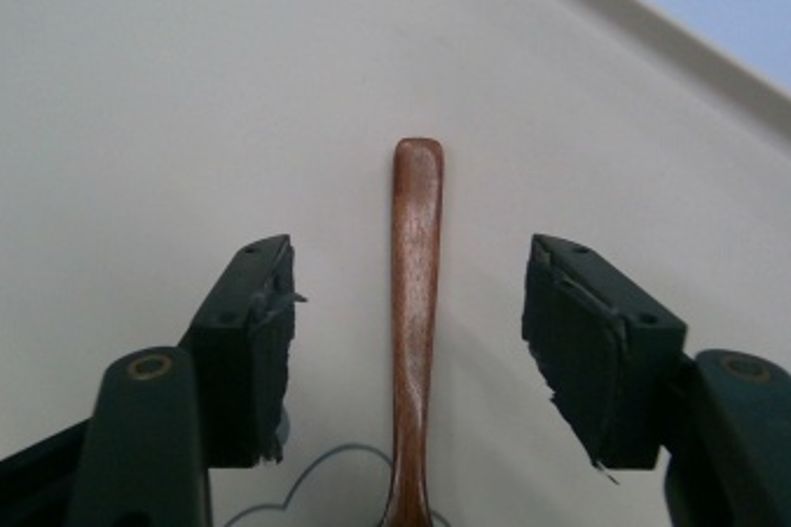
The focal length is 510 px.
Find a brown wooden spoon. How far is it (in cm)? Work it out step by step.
Position in the image: (415, 291)
Edge pixels: (392, 332), (434, 333)
Size in the image = √((434 - 392)² + (333 - 332)²) = 42 px
True size ≈ 1.3 cm
Depth = focal length · true size / size in the image = 510 · 1.3 / 42 = 15.8 cm
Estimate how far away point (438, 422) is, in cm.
14.7
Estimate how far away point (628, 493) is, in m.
0.136
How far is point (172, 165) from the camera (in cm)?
18.4
